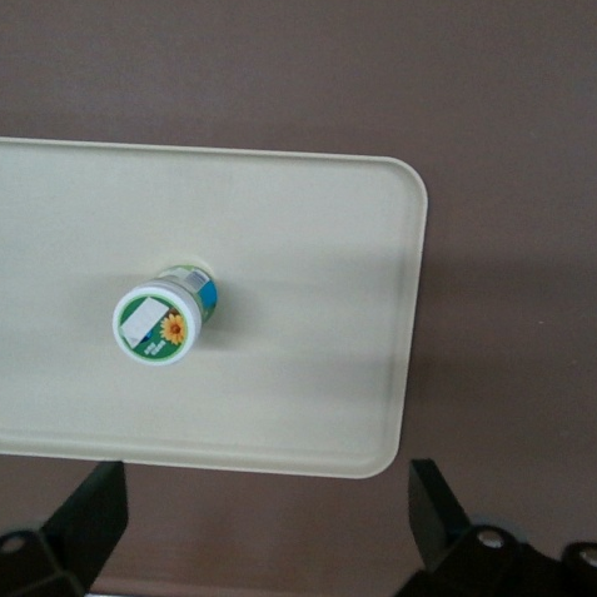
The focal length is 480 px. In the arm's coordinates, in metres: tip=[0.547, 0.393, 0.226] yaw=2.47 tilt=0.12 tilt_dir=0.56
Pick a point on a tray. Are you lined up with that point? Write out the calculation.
Tray: pixel (48, 228)
Where the gripper would land: (300, 292)
Offset right in the image ≈ -0.199 m
Offset up in the image ≈ 0.055 m
Image right, in the arm's axes = (cos(yaw), sin(yaw)) = (cos(2.47), sin(2.47)) = (-0.783, 0.622)
Image up, in the arm's axes = (-sin(yaw), cos(yaw)) = (-0.622, -0.783)
Move = offset right × image right + offset up × image up = -0.199 × (-0.783, 0.622) + 0.055 × (-0.622, -0.783) = (0.122, -0.167) m
Goal = tip + move = (0.547, 0.393) + (0.122, -0.167) = (0.669, 0.226) m
Length of the move = √(0.122² + (-0.167)²) = 0.207 m
Lined up (within 0.02 m)? 0.207 ≥ 0.02, so no
